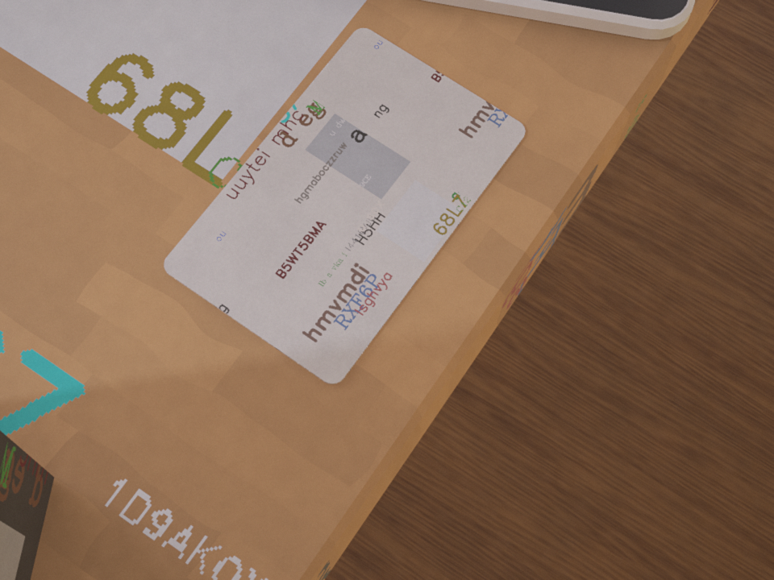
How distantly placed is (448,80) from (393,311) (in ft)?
0.22

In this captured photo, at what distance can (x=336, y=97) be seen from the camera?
32.0cm

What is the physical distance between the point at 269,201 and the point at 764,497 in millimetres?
767

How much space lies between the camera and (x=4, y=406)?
290 mm

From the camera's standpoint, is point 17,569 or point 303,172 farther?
point 303,172

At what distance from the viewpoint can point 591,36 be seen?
0.33 meters

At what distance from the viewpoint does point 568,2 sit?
1.059 ft

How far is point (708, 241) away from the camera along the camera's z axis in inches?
41.42

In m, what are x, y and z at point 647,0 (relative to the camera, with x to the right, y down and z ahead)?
(0.069, -0.077, 0.323)

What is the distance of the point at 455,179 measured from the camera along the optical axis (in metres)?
0.31

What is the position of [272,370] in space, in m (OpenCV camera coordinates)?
(-0.027, 0.020, 0.295)

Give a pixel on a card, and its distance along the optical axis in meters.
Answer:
(345, 204), 0.309 meters

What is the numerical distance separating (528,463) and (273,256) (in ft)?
2.32

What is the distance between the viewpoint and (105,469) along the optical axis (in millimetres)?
286

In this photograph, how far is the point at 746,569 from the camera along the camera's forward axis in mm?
955

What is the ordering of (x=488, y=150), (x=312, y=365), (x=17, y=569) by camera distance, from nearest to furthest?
(x=17, y=569) → (x=312, y=365) → (x=488, y=150)

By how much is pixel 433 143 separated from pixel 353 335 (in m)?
0.06

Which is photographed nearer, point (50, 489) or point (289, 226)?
point (50, 489)
